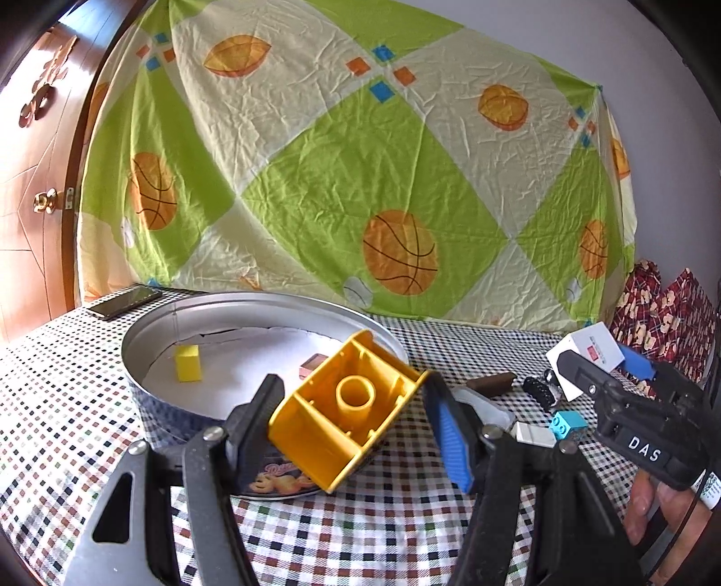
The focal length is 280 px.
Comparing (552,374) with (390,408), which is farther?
(552,374)

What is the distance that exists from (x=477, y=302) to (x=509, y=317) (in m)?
0.103

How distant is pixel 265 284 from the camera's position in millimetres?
523

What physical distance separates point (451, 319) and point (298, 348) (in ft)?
1.180

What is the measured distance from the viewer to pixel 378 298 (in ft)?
1.791

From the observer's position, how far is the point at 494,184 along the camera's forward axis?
46.4cm

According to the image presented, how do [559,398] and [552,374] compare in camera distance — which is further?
[552,374]

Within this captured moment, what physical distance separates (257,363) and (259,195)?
12.24 inches

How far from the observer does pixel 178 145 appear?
1.292ft

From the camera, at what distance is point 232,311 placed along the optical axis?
34.8cm

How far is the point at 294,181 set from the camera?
441mm

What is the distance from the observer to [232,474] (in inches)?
2.39

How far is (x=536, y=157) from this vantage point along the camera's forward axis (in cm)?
44.5

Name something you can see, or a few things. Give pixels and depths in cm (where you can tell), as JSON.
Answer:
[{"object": "black toy", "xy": [539, 390], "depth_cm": 30.1}, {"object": "small yellow cube", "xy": [188, 363], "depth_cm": 23.3}, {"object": "dark stick", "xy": [491, 383], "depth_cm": 30.4}, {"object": "round metal tin", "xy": [149, 325], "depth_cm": 23.5}, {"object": "phone", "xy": [124, 302], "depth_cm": 37.2}, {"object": "copper-coloured block", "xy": [313, 364]}]

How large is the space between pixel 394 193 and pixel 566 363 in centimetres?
40.9

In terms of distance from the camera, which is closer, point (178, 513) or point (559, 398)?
point (178, 513)

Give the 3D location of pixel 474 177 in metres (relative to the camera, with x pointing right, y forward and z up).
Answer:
(0.239, 0.458, 0.256)

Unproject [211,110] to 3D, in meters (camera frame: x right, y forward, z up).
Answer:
(-0.268, 0.371, 0.376)
